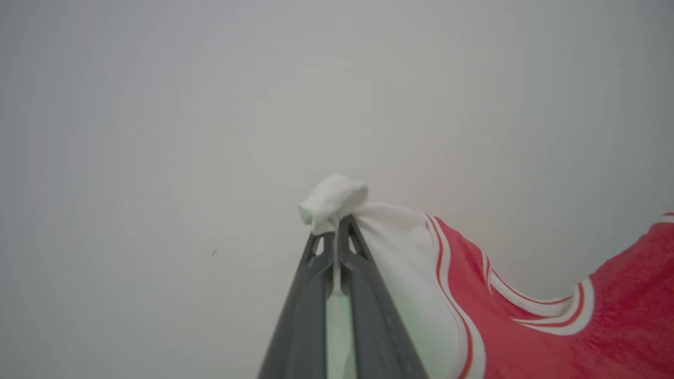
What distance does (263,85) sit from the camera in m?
0.327

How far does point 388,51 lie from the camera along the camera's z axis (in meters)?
0.338

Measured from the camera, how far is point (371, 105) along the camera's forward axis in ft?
1.108
